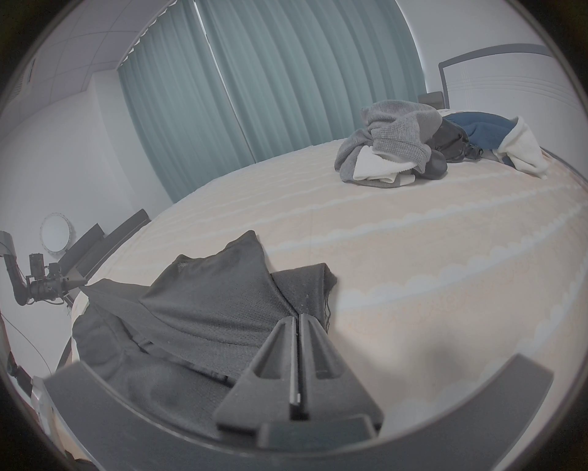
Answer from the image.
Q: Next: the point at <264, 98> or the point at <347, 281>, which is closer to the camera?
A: point at <347, 281>
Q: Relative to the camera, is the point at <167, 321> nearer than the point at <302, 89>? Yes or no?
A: Yes
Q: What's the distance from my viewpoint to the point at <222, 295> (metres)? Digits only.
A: 0.138
